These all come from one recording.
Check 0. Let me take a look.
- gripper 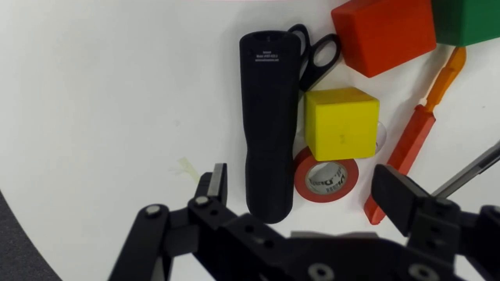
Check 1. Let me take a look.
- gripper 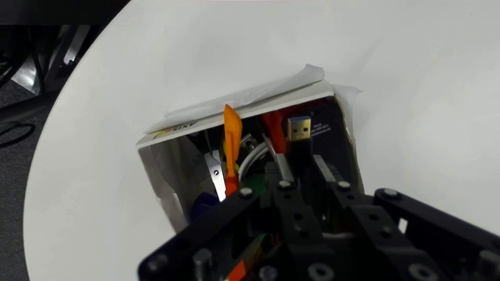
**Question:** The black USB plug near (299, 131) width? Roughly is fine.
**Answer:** 14 mm

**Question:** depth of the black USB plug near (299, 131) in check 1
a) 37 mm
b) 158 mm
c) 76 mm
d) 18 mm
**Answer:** b

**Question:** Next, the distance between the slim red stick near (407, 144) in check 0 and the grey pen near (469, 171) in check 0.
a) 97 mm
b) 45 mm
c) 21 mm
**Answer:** a

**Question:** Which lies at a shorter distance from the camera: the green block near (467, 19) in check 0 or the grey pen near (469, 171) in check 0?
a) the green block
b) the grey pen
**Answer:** a

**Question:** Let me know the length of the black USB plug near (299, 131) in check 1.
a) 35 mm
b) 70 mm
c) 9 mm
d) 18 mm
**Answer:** a

